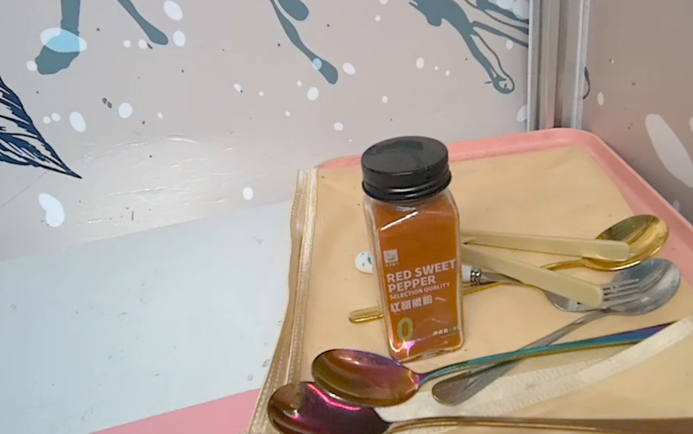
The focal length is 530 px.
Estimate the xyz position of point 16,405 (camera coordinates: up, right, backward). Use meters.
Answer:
(-0.101, -0.184, -0.320)

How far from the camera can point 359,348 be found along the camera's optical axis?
0.987ft

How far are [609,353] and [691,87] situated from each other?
0.650 ft

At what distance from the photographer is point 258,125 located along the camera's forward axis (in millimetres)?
507

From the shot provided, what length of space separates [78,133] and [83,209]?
6.2 cm

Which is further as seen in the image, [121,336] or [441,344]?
[121,336]

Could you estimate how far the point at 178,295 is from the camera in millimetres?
386

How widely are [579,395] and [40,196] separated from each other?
46.2 centimetres

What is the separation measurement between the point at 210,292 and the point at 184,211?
15.7cm

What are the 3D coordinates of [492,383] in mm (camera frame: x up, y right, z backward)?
(-80, 76, -261)

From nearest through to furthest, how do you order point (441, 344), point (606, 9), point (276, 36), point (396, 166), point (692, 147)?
1. point (396, 166)
2. point (441, 344)
3. point (692, 147)
4. point (606, 9)
5. point (276, 36)

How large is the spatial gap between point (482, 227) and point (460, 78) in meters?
0.193

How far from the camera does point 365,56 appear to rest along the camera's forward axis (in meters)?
0.503

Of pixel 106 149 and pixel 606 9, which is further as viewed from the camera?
pixel 106 149

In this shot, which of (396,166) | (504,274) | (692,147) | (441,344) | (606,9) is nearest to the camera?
(396,166)

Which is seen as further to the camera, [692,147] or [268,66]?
[268,66]

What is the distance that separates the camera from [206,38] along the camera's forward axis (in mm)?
478

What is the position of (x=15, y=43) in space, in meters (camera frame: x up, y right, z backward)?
(0.123, -0.253, -0.458)

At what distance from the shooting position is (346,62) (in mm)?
501

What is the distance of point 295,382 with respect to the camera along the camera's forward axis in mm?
262

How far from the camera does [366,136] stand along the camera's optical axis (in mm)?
524

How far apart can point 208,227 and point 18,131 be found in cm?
17.0

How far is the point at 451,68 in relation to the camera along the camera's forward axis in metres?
0.518
